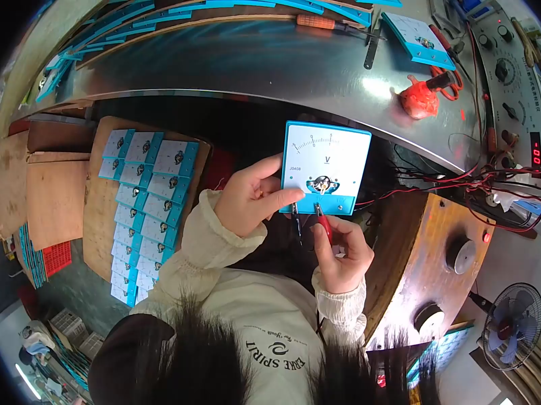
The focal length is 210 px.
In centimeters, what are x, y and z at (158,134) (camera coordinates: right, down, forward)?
(-31.5, -19.2, 49.9)

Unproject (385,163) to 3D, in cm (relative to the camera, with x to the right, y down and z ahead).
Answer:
(61.0, -21.7, 97.6)

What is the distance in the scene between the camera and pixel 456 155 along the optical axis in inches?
8.87

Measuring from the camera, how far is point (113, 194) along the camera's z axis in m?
0.548

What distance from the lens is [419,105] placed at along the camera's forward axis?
0.193m

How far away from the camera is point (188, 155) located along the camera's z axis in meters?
0.499

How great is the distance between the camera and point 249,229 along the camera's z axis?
232mm

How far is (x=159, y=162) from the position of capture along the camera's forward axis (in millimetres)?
486

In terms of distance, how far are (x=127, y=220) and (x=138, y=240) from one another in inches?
2.67

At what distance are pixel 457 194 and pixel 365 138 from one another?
116.3cm

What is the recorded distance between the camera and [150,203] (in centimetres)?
50.4

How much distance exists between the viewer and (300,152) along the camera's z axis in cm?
22.1

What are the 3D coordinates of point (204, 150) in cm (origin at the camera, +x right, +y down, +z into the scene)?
(-17.8, -14.0, 52.3)

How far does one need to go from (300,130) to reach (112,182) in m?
0.651

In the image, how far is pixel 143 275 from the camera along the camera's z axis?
0.529m
